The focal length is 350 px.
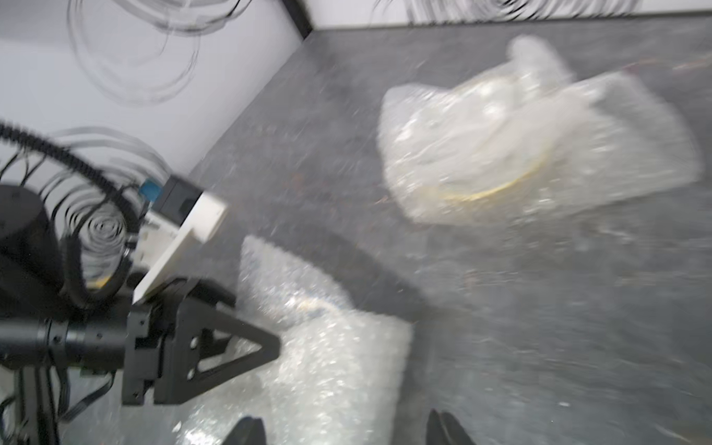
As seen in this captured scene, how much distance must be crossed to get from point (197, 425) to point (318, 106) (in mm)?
429

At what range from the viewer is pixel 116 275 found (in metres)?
0.250

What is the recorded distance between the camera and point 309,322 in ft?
0.873

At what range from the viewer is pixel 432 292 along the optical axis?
0.297 m

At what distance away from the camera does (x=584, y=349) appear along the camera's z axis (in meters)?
0.230

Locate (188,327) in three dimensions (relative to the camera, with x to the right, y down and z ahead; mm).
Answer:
(-113, 66, 231)

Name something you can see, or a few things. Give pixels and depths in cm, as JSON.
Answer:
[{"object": "bowl", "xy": [493, 188], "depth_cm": 25.9}]

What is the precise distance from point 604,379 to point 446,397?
9.7 centimetres

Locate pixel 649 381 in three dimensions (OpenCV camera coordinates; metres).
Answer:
(0.171, 0.087, 0.208)

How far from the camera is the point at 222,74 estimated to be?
687 mm

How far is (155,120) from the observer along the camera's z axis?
632 mm

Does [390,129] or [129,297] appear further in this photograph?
[390,129]

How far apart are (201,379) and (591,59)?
1.443ft

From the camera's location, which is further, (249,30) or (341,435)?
(249,30)

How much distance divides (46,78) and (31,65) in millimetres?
21

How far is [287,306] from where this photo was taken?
0.274m

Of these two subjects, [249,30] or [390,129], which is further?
[249,30]

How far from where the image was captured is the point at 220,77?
0.686 meters
